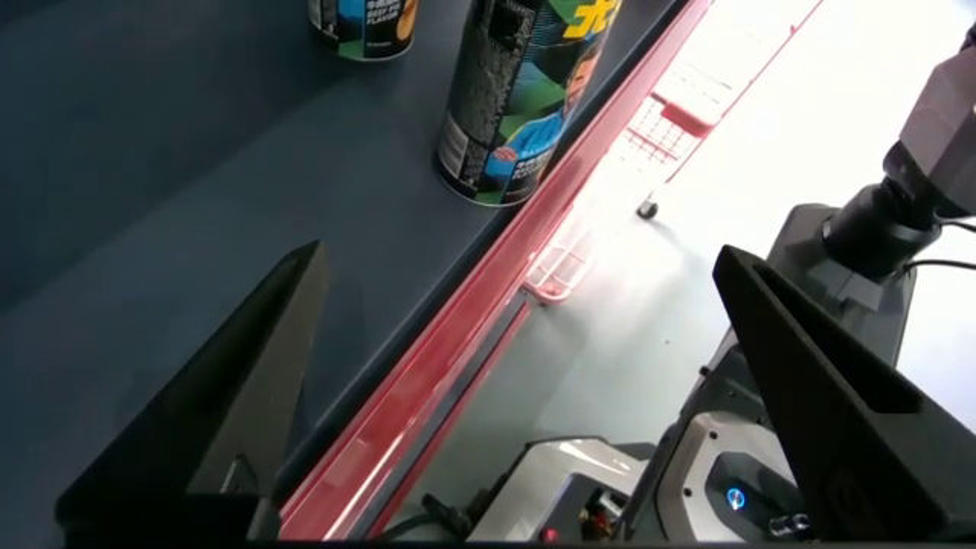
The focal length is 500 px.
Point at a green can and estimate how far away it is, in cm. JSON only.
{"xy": [534, 40], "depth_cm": 21.3}
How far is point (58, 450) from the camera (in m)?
0.194
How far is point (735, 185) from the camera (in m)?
1.684
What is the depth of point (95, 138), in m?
0.261
